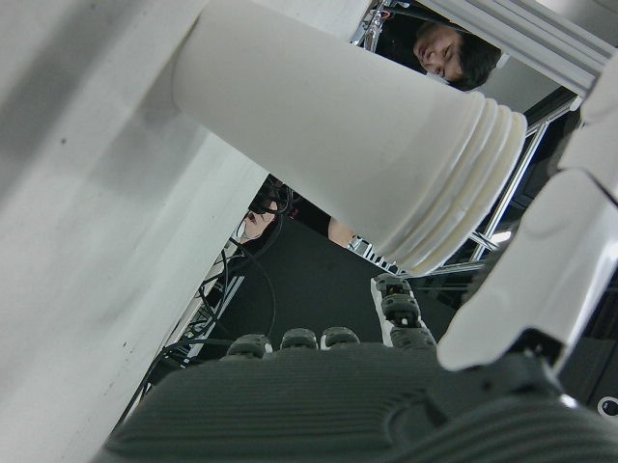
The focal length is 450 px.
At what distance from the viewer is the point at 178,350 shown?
568 mm

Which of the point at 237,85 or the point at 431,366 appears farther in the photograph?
the point at 237,85

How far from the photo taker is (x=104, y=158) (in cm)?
15.9

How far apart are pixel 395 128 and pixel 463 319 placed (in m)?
0.09

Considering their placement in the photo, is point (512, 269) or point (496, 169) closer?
point (512, 269)

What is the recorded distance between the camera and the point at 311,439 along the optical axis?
0.237ft

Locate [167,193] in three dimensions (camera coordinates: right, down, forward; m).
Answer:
(-0.075, -0.022, 0.235)

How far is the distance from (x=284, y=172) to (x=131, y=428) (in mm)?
119

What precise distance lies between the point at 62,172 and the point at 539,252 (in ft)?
0.44

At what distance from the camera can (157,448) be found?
0.07 meters

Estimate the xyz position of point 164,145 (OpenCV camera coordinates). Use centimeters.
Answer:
(-6.5, -4.0, 20.0)

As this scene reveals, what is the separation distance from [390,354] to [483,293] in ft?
0.08

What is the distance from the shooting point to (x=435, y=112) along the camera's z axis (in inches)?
5.94

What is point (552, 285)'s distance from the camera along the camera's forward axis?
7.3 centimetres

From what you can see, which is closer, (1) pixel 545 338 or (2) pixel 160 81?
(1) pixel 545 338

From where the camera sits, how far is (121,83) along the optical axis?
14.3cm

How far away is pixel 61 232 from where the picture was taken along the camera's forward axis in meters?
0.16

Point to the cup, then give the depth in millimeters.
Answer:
(339, 145), 156 millimeters
